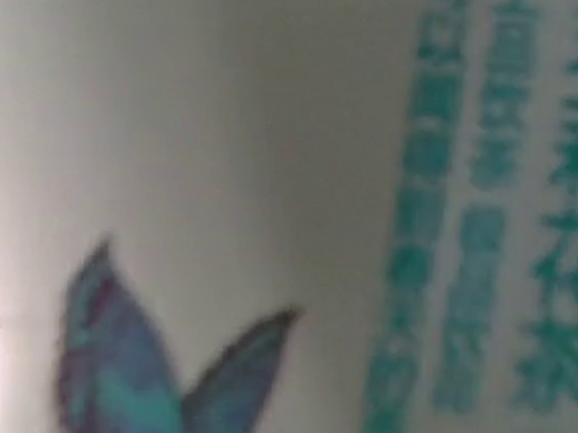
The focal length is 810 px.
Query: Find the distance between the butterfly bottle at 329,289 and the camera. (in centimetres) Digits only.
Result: 8
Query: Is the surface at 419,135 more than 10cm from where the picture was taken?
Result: Nope.
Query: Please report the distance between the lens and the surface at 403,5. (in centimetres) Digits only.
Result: 8
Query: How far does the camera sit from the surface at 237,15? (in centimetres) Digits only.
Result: 7
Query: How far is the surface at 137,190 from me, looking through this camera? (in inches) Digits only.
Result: 3
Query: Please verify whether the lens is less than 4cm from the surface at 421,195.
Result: Nope.
